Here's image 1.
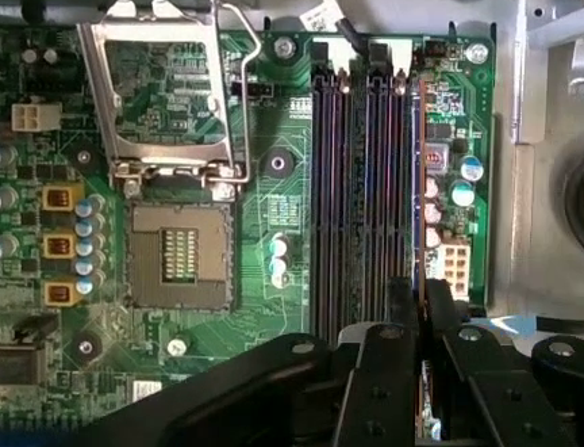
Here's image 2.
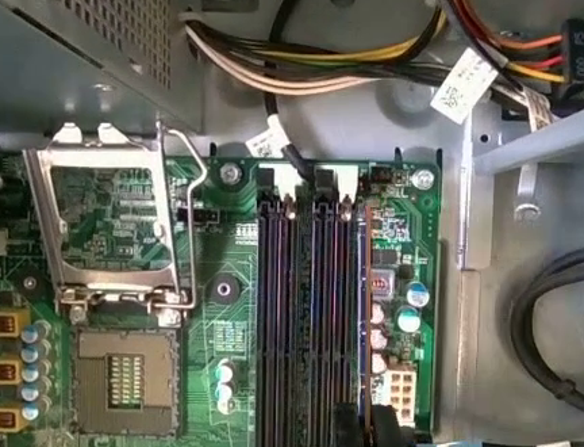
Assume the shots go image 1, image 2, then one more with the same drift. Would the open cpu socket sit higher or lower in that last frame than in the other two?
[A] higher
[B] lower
[B] lower
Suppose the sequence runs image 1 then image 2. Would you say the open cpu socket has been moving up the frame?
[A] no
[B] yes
[A] no
